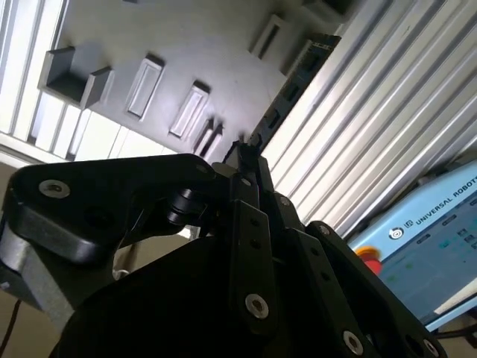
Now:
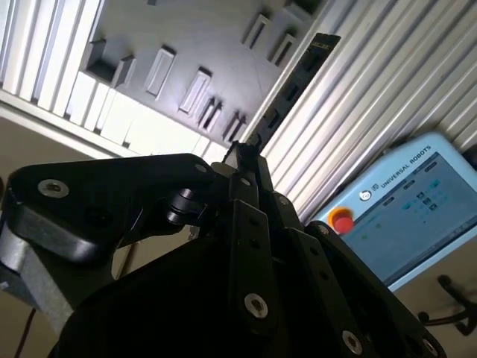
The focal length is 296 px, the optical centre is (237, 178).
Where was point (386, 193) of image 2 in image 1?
[421, 230]
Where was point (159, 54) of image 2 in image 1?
[143, 66]
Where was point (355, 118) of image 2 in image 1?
[386, 141]
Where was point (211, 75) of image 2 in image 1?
[209, 91]
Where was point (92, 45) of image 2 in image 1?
[52, 56]
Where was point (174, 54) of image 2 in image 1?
[162, 66]
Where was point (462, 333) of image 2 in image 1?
[473, 346]
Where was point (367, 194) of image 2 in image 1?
[399, 232]
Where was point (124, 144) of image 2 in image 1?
hidden
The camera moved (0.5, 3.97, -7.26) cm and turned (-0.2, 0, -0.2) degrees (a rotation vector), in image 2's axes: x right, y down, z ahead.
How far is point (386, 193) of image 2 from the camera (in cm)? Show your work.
In image 1: (421, 230)
Lens distortion: small
Corrected for the turn = (421, 230) rotated by (0.2, 0, 0.2) degrees = (421, 230)
Disparity in y = 230 - 193 = 37 px
Pixels from centre = 230 - 178 = 52 px
Depth = (focal length * move down - pixels from centre * move ahead) / disparity = (296 * 3.97 - 52 * (-7.26)) / 37 = (1175.12 - (-377.52)) / 37 = 1552.64 / 37 = 42.0 cm
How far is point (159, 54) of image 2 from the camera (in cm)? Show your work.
In image 1: (143, 66)
Lens distortion: small
Corrected for the turn = (143, 66) rotated by (0.2, 0, 0.2) degrees = (143, 64)
Disparity in x = 143 - 159 = -16 px
Pixels from centre = 143 - 237 = -94 px
Depth = (focal length * move right - pixels from centre * move ahead) / disparity = (296 * 0.5 - (-94) * (-7.26)) / (-16) = (148 - 682.44) / (-16) = -534.44 / (-16) = 33.4 cm
